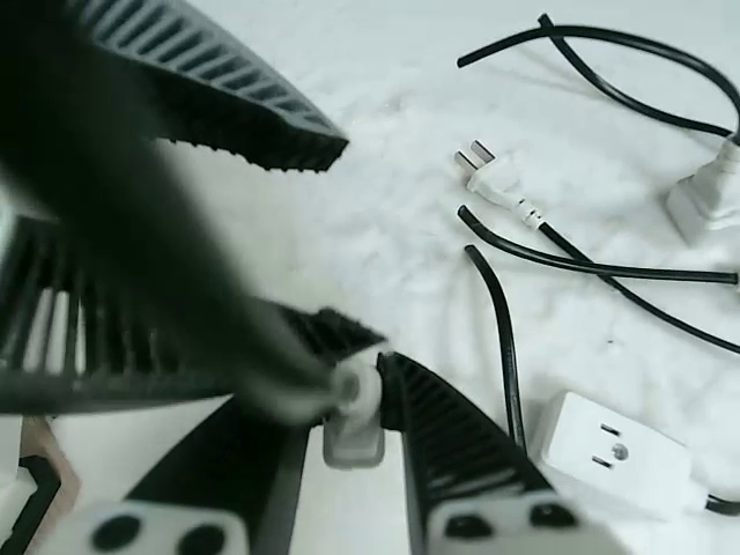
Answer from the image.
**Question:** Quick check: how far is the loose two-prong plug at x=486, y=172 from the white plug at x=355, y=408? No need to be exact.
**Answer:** About 0.16 meters.

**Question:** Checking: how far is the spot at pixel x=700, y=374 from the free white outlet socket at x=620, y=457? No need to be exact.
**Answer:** About 0.06 meters.

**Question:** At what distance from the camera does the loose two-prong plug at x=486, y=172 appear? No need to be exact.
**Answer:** About 0.25 meters.

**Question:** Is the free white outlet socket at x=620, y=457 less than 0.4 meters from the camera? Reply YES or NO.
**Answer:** YES.

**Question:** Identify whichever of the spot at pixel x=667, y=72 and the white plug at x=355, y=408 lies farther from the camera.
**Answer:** The spot at pixel x=667, y=72.

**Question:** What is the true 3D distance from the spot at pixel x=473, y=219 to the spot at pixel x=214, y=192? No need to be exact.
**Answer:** About 0.13 meters.

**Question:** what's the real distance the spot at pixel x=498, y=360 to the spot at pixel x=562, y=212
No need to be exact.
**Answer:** About 0.08 meters.

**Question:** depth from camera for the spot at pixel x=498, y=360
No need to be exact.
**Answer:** About 0.22 meters.

